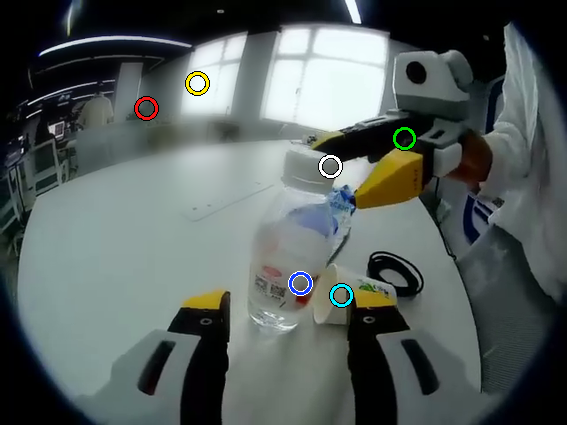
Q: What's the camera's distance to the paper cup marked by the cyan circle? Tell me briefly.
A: Around 0.161 metres.
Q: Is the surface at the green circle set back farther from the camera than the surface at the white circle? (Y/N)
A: Y.
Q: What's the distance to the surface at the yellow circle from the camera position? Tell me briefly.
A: Close to 3.034 metres.
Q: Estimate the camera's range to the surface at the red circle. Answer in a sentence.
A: Its depth is about 3.833 metres.
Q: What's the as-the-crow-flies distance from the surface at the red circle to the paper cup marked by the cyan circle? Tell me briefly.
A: Roughly 6.596 metres in a straight line.
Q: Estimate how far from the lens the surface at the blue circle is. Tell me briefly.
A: Close to 0.118 metres.
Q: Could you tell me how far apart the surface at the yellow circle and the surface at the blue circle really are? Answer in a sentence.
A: I get 4.531 metres.
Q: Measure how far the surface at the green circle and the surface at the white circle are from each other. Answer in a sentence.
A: They're about 0.116 metres apart.
